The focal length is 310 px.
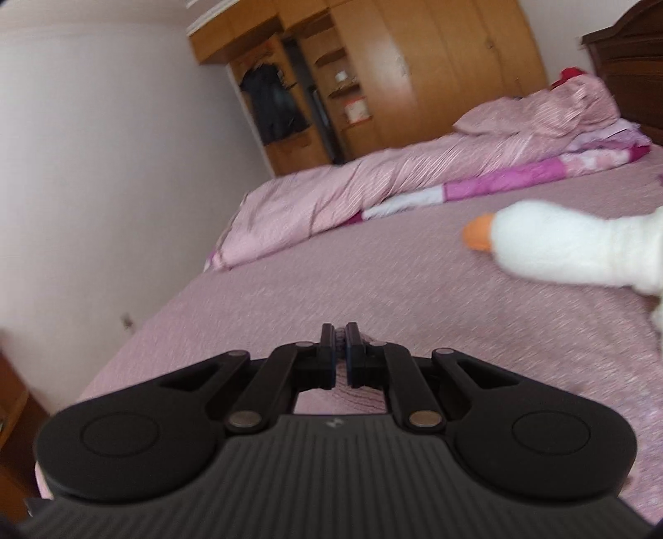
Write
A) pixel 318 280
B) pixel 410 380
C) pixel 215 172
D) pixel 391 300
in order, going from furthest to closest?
pixel 215 172, pixel 318 280, pixel 391 300, pixel 410 380

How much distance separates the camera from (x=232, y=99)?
3.091 metres

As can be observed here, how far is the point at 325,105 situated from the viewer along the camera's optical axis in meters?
2.883

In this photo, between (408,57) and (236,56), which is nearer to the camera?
(408,57)

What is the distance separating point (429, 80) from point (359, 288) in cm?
212.1

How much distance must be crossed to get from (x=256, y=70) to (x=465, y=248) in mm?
3078

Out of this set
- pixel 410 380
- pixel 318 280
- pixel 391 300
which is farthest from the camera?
pixel 318 280

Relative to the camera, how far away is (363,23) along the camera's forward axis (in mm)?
1992

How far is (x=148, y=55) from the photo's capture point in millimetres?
2002

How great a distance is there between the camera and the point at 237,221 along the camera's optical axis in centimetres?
126.0

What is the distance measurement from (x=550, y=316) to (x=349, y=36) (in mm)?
2609

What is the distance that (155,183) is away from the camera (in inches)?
83.41

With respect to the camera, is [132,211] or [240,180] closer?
[132,211]

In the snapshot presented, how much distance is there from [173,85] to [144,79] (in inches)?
14.02

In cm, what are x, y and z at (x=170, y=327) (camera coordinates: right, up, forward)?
(-53.5, -21.7, 87.6)

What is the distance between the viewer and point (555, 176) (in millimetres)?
772

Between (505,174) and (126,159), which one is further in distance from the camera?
(126,159)

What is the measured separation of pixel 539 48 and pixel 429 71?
959 mm

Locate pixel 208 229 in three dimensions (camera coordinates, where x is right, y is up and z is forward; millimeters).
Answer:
(-1132, 268, 2570)

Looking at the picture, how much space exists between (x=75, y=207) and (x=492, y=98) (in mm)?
3080

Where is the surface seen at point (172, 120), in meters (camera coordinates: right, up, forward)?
(-1.483, 1.259, 2.310)

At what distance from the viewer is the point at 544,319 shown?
1.200ft

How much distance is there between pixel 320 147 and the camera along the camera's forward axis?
2966mm
